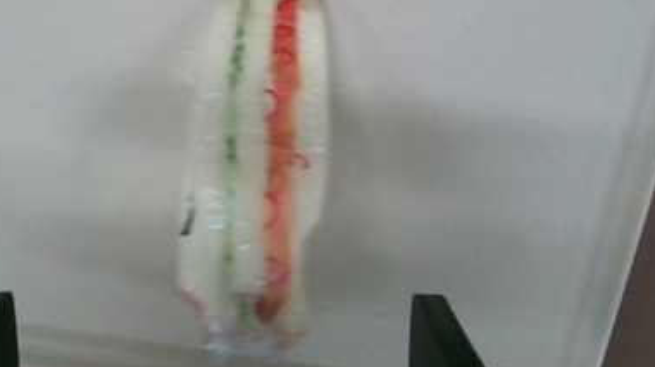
<question>What left-right shift would put the TCP in line with the sandwich? In cm, please.</question>
<answer>Best guess: 0.8 centimetres to the right.</answer>
<question>remaining gripper advance to the sandwich? In cm, please.</question>
<answer>Estimated 9.2 centimetres.</answer>
